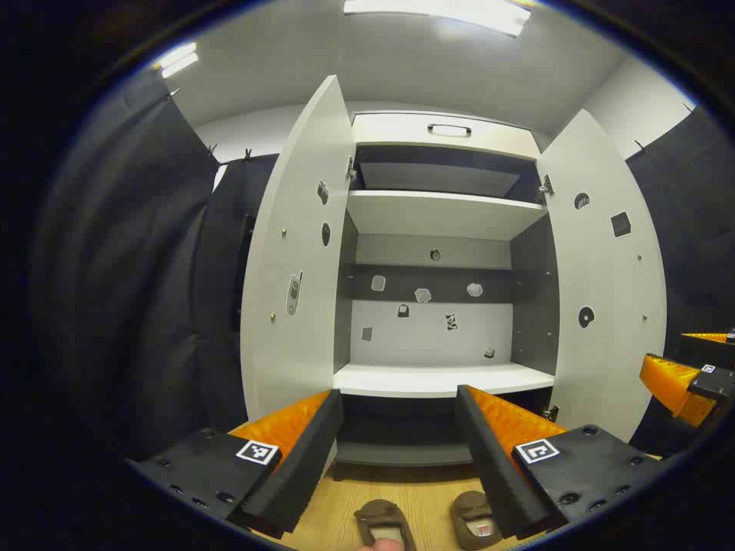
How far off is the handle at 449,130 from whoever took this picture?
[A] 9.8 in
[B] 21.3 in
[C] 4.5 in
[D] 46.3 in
B
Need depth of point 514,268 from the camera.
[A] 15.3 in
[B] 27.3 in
B
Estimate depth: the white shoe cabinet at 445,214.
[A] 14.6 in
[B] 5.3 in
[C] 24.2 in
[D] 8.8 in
C
